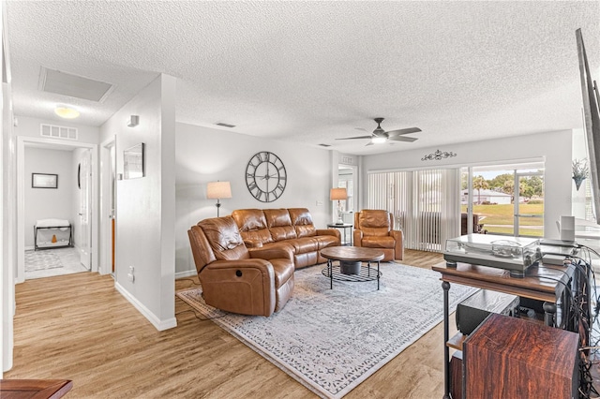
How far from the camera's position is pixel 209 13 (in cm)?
190

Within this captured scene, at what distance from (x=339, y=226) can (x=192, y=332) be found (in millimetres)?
4193

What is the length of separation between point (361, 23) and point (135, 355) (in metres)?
3.05

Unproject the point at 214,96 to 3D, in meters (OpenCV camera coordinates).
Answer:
(-1.03, -1.23, 3.50)

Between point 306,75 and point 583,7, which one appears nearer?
point 583,7

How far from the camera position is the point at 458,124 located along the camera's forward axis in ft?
15.3

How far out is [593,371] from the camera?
5.59 feet

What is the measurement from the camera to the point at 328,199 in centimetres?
735

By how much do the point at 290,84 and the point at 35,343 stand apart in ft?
11.0

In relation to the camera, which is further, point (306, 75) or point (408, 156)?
point (408, 156)

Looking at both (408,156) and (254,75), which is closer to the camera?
(254,75)

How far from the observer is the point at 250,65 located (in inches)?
104

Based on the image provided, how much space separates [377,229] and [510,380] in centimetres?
492

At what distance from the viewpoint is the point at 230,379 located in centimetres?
205

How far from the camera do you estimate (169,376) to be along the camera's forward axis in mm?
2098

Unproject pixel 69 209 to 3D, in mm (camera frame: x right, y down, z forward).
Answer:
(-5639, 241, 7160)

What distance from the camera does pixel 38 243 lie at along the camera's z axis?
6.64 meters

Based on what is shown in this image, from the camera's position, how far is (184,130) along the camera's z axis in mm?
4797

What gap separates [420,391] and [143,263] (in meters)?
2.86

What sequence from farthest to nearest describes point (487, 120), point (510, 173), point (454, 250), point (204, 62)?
point (510, 173) > point (487, 120) > point (204, 62) > point (454, 250)

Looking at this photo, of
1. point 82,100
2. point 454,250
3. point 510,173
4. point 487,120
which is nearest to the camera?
point 454,250

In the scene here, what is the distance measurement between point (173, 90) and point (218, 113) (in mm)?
1306

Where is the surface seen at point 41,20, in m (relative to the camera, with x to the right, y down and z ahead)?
(-1.73, -1.21, 1.96)
